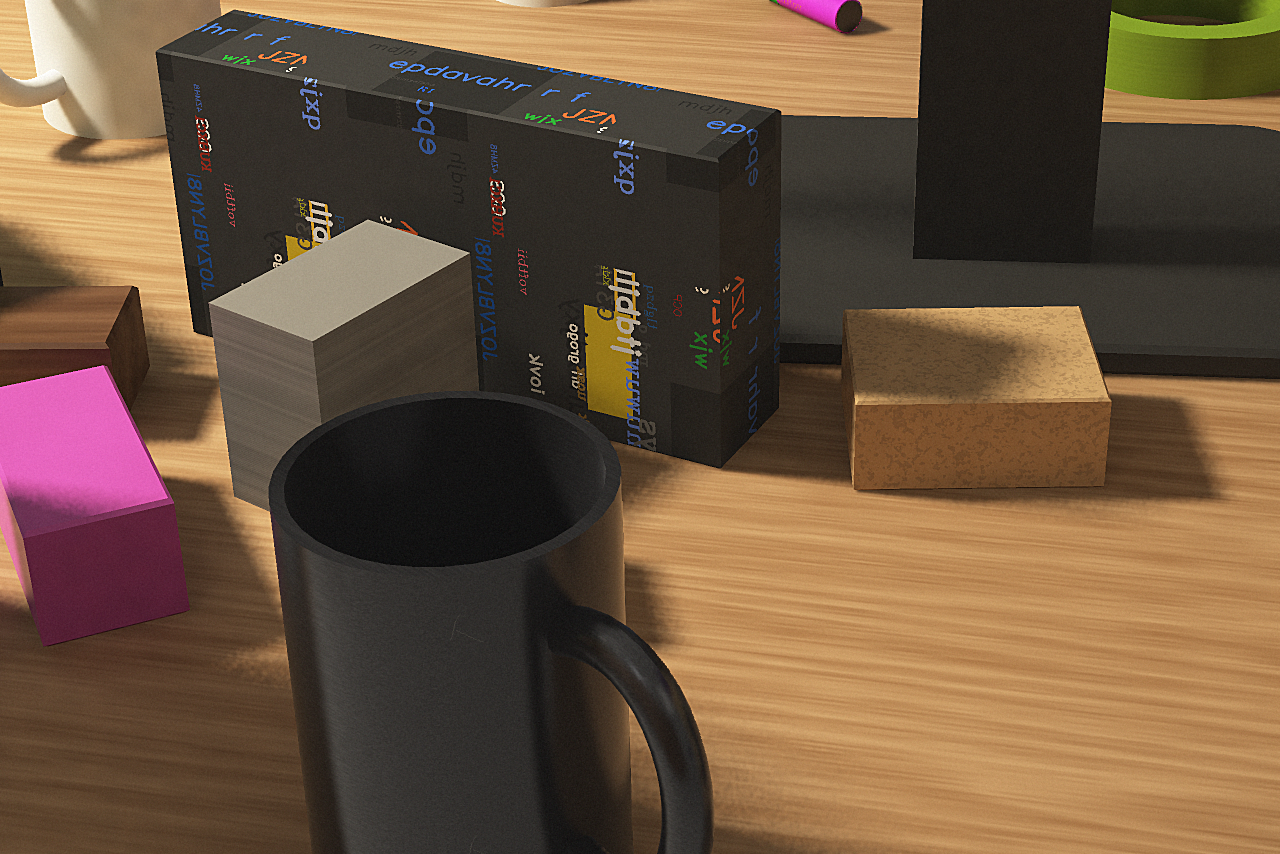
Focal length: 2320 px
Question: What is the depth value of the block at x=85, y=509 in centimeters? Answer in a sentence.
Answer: The camera sees the block at x=85, y=509 at a depth of 56.7cm.

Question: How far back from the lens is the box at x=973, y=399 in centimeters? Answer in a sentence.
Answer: The estimated depth of the box at x=973, y=399 from the camera is 61.6cm.

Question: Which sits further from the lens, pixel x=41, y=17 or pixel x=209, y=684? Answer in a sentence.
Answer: Comparing pixel x=209, y=684 with pixel x=41, y=17, the object at greater depth is pixel x=41, y=17.

